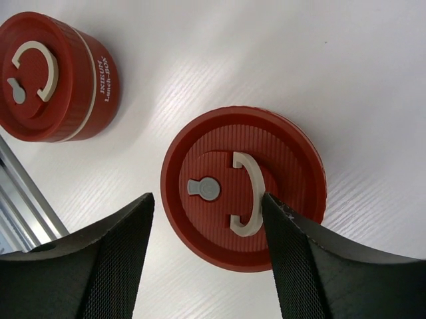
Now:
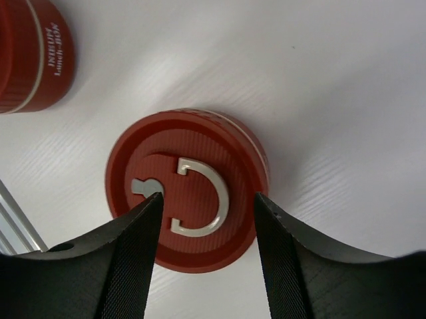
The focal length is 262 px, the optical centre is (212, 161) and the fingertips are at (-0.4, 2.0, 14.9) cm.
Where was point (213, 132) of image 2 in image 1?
[265, 121]
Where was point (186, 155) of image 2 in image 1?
[239, 149]
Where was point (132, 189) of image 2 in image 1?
[188, 191]
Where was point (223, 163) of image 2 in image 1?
[276, 152]
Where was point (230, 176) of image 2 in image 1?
[285, 164]
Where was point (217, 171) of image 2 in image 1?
[271, 161]
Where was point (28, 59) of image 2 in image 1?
[85, 87]
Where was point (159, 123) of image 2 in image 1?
[212, 120]
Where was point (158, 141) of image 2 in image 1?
[210, 139]
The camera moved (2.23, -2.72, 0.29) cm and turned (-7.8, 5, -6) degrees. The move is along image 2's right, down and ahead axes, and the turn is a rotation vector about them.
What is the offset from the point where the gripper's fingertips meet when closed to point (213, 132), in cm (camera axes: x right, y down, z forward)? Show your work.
Match in image 1: (265, 121)
Lens distortion: small
Without the rotation = (265, 121) rotated by (7.8, -5, 6) degrees = (249, 89)
Disparity in y = 89 - 132 = -43 px
Pixels from centre = 89 - 161 = -72 px
Depth = (focal length * move down - pixels from centre * move ahead) / disparity = (262 * (-2.72) - (-72) * 0.29) / (-43) = (-712.64 - (-20.88)) / (-43) = -691.76 / (-43) = 16.1 cm
Right of the camera = (x - centre x) * depth / focal length = (213 - 212) * 16.1 / 262 = 0.1 cm
Down from the camera = (y - centre y) * depth / focal length = (132 - 161) * 16.1 / 262 = -1.8 cm
From the fingertips = (right, down, depth) - fingertips = (0.1, -1.8, 16.1) - (-0.4, 2.0, 14.9) = (0.5, -3.8, 1.2) cm
If I closed now, would that point be between the fingertips? no
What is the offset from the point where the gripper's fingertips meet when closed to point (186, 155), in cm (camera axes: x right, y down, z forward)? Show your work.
Match in image 1: (239, 149)
Lens distortion: small
Without the rotation = (239, 149) rotated by (7.8, -5, 6) degrees = (219, 115)
Disparity in y = 115 - 155 = -40 px
Pixels from centre = 115 - 161 = -46 px
Depth = (focal length * move down - pixels from centre * move ahead) / disparity = (262 * (-2.72) - (-46) * 0.29) / (-40) = (-712.64 - (-13.34)) / (-40) = -699.3 / (-40) = 17.5 cm
Right of the camera = (x - centre x) * depth / focal length = (186 - 212) * 17.5 / 262 = -1.7 cm
Down from the camera = (y - centre y) * depth / focal length = (155 - 161) * 17.5 / 262 = -0.4 cm
From the fingertips = (right, down, depth) - fingertips = (-1.7, -0.4, 17.5) - (-0.4, 2.0, 14.9) = (-1.3, -2.4, 2.6) cm
If I closed now, would that point be between the fingertips? no
